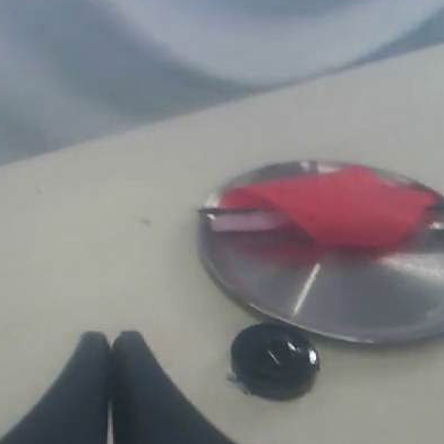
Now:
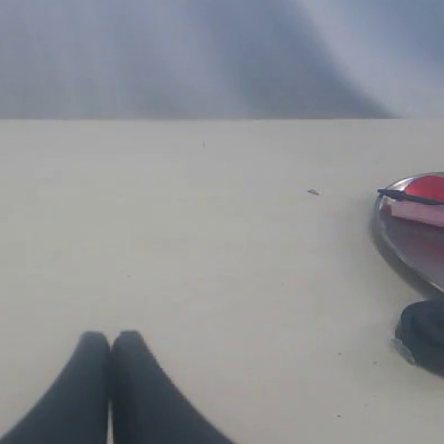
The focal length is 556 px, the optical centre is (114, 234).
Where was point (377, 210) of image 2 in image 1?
[200, 231]
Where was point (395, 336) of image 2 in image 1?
[231, 369]
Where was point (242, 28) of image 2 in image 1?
[53, 35]
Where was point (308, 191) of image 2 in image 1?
[140, 221]
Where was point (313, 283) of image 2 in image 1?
[157, 330]
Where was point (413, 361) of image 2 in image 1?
[249, 390]
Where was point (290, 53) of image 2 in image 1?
[105, 47]
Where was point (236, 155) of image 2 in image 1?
[70, 197]
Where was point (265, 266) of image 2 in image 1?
[113, 325]
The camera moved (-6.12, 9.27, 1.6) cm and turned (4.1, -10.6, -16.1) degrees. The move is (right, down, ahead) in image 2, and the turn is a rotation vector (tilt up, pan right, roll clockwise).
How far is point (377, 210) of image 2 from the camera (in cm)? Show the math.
Same point in image 1: (200, 231)
Lens distortion: small
Without the rotation = (200, 231) rotated by (-4.1, 10.6, 16.1) degrees = (300, 311)
Parallax in y = 311 − 210 = 101 px
Pixels from centre = 311 − 234 = 77 px
Depth = (focal length × move down − pixels from centre × move ahead) ÷ parallax = (556 × 9.27 − 77 × 1.6) ÷ 101 = (5154.12 − 123.2) ÷ 101 = 5030.92 ÷ 101 = 49.8 cm
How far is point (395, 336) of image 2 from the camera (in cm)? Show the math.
Same point in image 1: (231, 369)
Lens distortion: small
Without the rotation = (231, 369) rotated by (-4.1, 10.6, 16.1) degrees = (294, 464)
Parallax in y = 464 − 336 = 128 px
Pixels from centre = 464 − 234 = 230 px
Depth = (focal length × move down − pixels from centre × move ahead) ÷ parallax = (556 × 9.27 − 230 × 1.6) ÷ 128 = (5154.12 − 368) ÷ 128 = 4786.12 ÷ 128 = 37.4 cm
